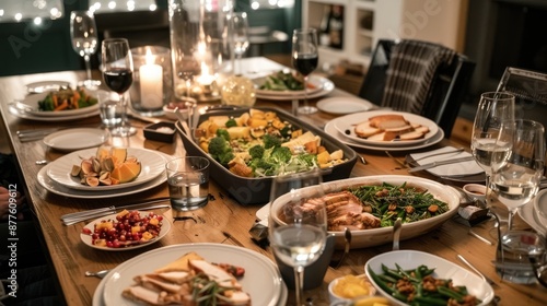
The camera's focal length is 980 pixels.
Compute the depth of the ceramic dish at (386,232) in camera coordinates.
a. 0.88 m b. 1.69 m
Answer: b
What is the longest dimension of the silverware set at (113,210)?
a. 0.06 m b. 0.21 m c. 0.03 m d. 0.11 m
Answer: b
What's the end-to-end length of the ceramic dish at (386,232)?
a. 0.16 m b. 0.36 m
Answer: b
